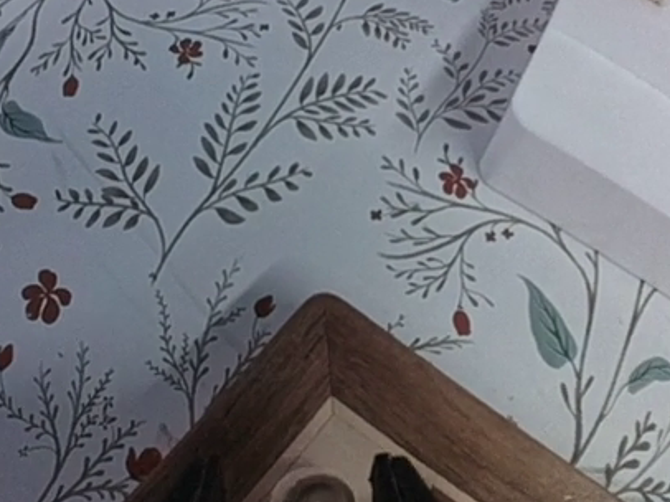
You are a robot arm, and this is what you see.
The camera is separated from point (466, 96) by 0.209 metres.
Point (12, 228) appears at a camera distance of 0.166 metres.
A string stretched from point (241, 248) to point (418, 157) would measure 0.070 metres.
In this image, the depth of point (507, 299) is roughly 0.178 metres.
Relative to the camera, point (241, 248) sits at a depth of 0.174 metres.
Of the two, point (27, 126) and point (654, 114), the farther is point (654, 114).
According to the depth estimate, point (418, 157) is 0.195 metres from the camera.
